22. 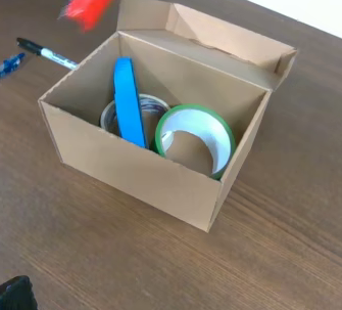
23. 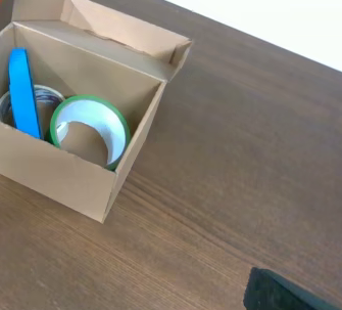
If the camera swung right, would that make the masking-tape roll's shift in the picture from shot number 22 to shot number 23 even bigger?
Yes
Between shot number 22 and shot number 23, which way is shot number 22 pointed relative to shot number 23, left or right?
Left
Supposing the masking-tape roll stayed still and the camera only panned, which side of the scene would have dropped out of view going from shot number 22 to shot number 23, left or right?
Left
